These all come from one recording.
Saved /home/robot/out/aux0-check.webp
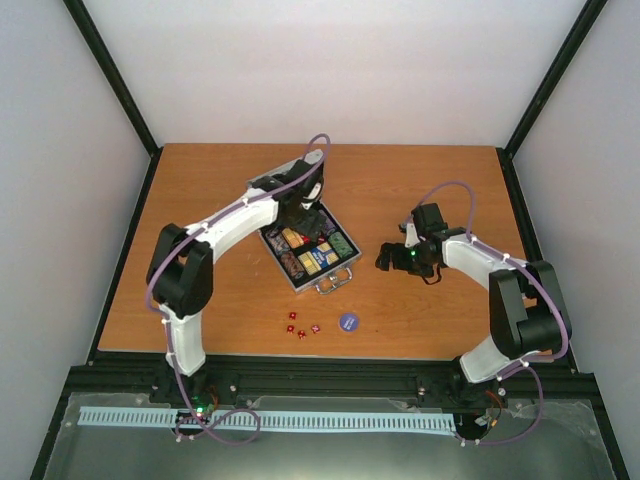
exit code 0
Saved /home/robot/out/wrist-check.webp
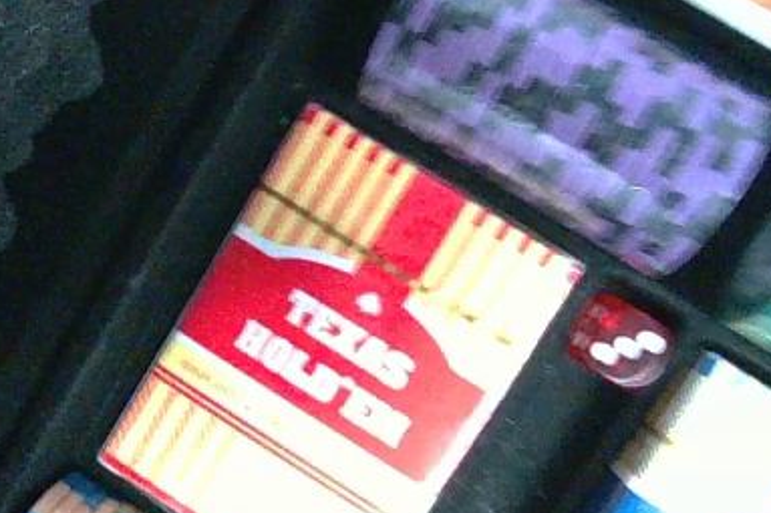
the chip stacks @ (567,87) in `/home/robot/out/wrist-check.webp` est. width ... 4 centimeters
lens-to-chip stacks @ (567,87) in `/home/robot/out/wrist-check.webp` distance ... 14 centimeters
